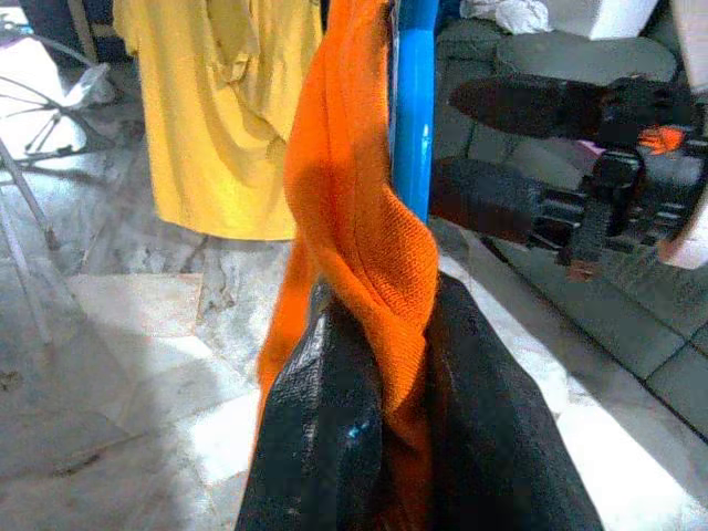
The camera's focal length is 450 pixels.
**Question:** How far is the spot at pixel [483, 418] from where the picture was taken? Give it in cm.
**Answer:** 6 cm

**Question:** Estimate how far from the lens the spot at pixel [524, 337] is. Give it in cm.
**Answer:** 118 cm

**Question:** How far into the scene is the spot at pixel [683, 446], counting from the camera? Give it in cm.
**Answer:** 99 cm

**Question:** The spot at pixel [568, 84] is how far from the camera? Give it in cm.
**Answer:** 20 cm

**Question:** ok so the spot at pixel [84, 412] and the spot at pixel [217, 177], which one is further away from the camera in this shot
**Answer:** The spot at pixel [217, 177]

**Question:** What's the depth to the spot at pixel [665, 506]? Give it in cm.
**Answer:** 89 cm

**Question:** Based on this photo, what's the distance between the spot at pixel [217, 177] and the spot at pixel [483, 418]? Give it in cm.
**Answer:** 102 cm

